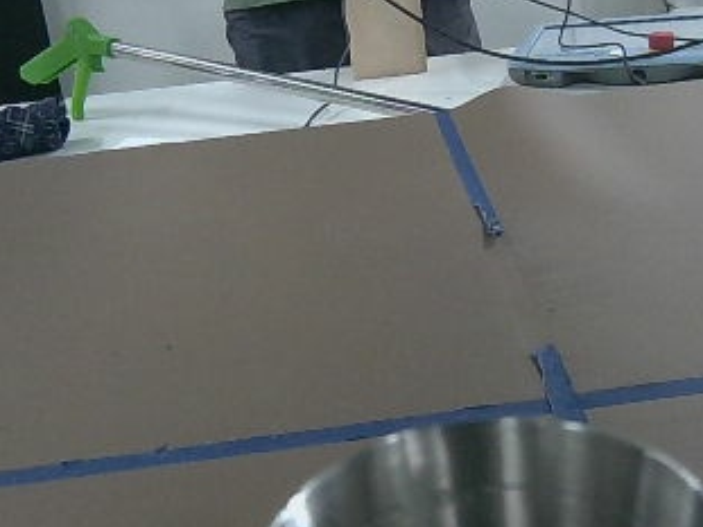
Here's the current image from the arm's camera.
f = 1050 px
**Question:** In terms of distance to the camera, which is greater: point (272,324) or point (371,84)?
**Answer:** point (371,84)

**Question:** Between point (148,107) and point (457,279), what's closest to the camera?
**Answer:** point (457,279)

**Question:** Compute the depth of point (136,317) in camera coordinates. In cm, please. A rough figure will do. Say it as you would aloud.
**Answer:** forty-six centimetres

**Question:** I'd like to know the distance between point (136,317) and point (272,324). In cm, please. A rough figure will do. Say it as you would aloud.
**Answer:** seven centimetres

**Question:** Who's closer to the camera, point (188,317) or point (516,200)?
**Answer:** point (188,317)

